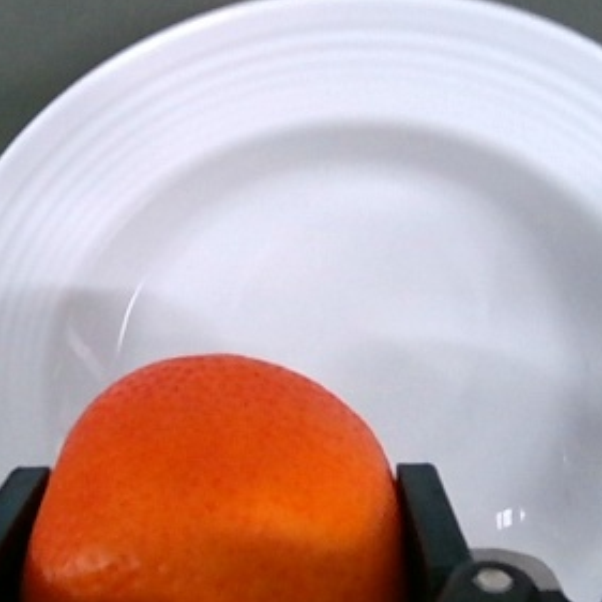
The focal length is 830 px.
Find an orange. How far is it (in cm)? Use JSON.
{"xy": [217, 568], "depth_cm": 11.6}
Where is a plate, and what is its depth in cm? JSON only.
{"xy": [416, 198], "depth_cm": 21.2}
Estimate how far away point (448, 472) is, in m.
0.240
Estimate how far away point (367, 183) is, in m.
0.211
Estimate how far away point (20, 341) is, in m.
0.208
